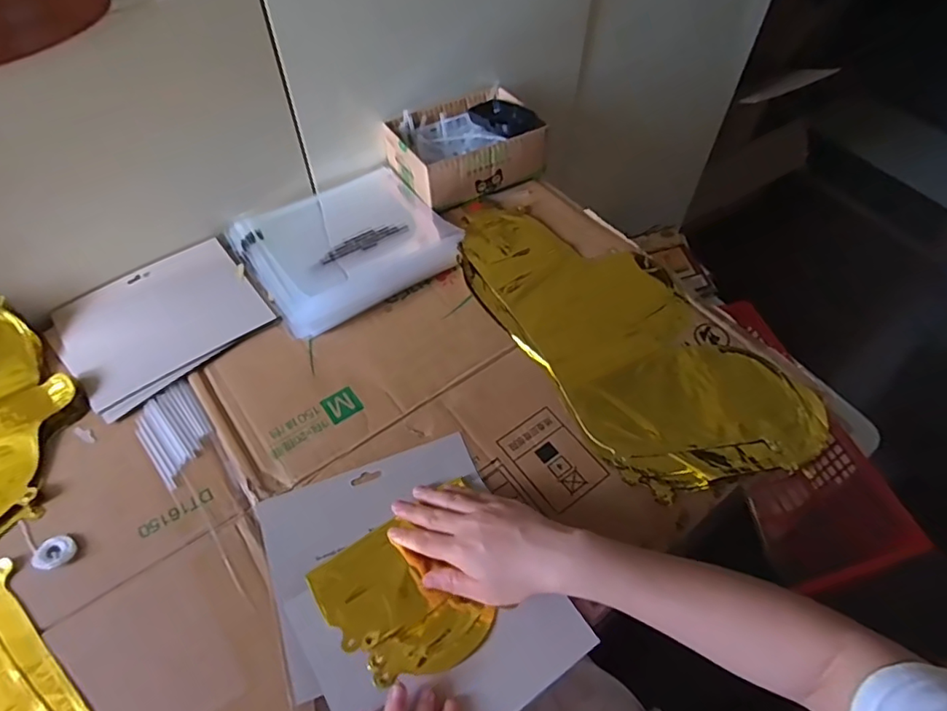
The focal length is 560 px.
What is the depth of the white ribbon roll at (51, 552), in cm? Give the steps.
Endpoints: (30, 563), (77, 545)
Real size ≈ 4.2 cm
Apparent size = √((77 − 30)² + (563 − 545)²) = 50 px
Distance from the camera = focal length × real size ÷ apparent size = 560 × 4.2 ÷ 50 = 47.0 cm
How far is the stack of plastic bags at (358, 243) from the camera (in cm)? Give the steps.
Endpoints: (282, 320), (461, 229)
Real size ≈ 24.8 cm
Apparent size = √((461 − 282)² + (320 − 229)²) = 201 px
Distance from the camera = focal length × real size ÷ apparent size = 560 × 24.8 ÷ 201 = 69.1 cm
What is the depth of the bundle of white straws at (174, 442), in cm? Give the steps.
Endpoints: (183, 379), (171, 490)
Real size ≈ 10.7 cm
Apparent size = √((183 − 171)² + (490 − 379)²) = 112 px
Distance from the camera = focal length × real size ÷ apparent size = 560 × 10.7 ÷ 112 = 53.5 cm
